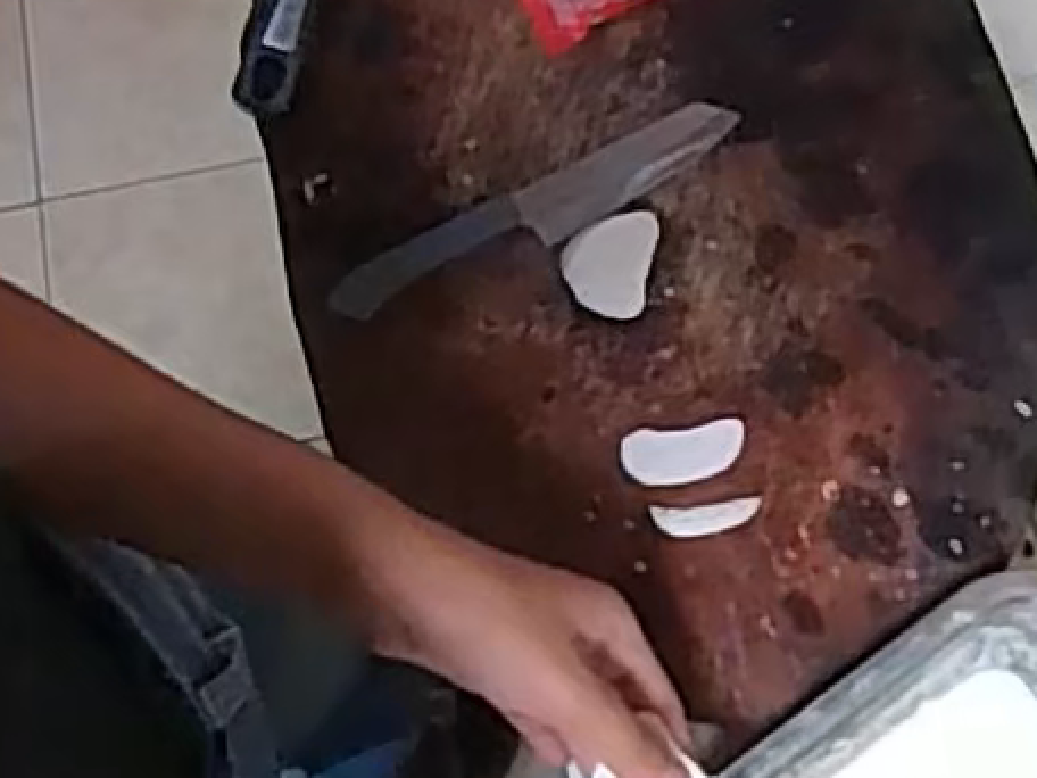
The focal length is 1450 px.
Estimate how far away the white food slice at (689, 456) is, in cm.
56.2
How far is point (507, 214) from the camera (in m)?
0.580
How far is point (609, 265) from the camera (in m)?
0.578
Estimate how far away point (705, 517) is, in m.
0.554
